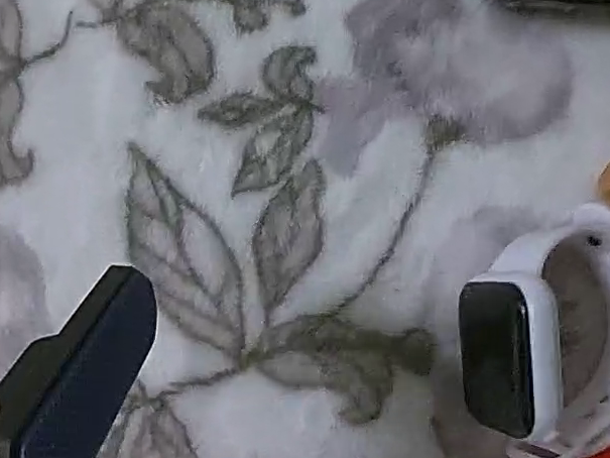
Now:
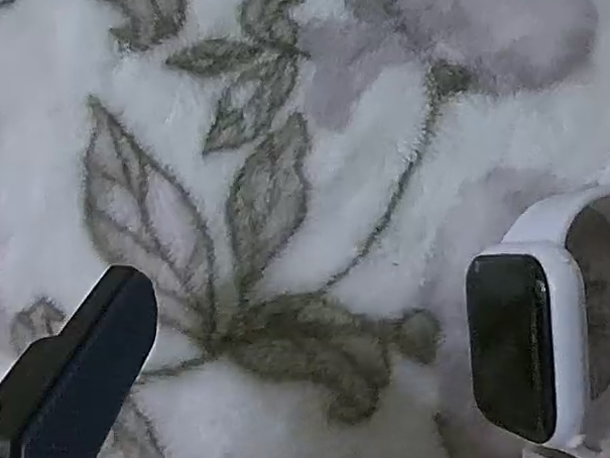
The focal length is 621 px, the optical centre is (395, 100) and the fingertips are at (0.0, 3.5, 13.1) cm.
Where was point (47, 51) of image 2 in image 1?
[88, 101]
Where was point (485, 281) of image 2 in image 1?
[474, 305]
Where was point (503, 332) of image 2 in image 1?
[489, 347]
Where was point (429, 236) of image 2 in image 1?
[426, 266]
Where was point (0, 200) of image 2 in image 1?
[46, 232]
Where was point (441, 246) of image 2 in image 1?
[436, 274]
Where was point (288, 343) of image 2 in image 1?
[306, 357]
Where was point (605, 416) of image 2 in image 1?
[576, 417]
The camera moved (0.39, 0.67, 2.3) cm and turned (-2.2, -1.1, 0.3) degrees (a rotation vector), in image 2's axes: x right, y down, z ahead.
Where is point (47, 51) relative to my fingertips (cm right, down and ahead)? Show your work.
Same point in image 1: (88, 101)
Lens distortion: too large to triangulate
Estimated depth ≈ 13.5 cm
Right of the camera ≈ -8.5 cm
Down from the camera ≈ -1.2 cm
Offset = (right, down, depth) - fingertips = (-8.5, -1.2, 13.5) - (0.0, 3.5, 13.1) = (-8.5, -4.7, 0.4) cm
Is that point where the fingertips would close? no
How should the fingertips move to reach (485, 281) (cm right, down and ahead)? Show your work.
Same point in image 1: (474, 305)
Lens distortion: small
Corrected for the turn = (474, 305) rotated by (2.2, 1.1, -0.3) degrees = (486, 279)
Parallax in y = 279 - 281 = -2 px, too small to triangulate
Estimated depth ≈ 11.8 cm
Right of the camera ≈ 1.8 cm
Down from the camera ≈ 3.6 cm
Offset = (right, down, depth) - fingertips = (1.8, 3.6, 11.8) - (0.0, 3.5, 13.1) = (1.8, 0.1, -1.3) cm
Is that point where the fingertips would close? yes
